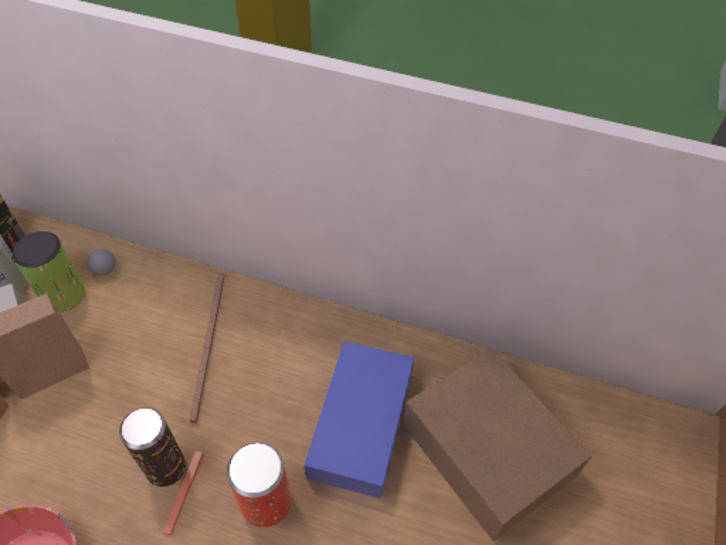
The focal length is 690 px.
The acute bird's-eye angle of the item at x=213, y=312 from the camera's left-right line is 88°.
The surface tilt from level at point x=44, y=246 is 0°.
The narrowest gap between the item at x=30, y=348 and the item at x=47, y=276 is 0.077 meters.
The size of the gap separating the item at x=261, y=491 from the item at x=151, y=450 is 0.084 meters.
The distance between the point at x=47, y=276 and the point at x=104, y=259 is 0.103 meters.
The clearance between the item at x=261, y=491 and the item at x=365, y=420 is 0.026 meters.
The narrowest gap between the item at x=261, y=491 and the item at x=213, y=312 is 0.118 meters.
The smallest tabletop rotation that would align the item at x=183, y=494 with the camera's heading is 13°.
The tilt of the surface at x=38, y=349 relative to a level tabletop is 90°.
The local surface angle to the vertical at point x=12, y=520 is 17°.
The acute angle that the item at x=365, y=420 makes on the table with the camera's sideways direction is 75°.
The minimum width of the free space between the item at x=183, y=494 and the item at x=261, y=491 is 0.069 meters.
